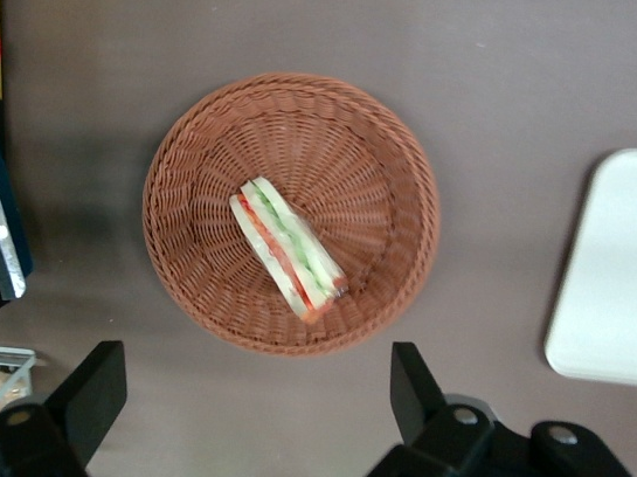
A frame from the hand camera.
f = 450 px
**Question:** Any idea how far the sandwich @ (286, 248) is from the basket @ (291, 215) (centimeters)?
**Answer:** 3.5 cm.

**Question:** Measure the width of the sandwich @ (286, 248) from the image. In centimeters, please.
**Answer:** 5.5 cm.

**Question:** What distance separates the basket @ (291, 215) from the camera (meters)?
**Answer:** 0.438 m.

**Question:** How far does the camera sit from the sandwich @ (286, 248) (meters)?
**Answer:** 0.419 m.

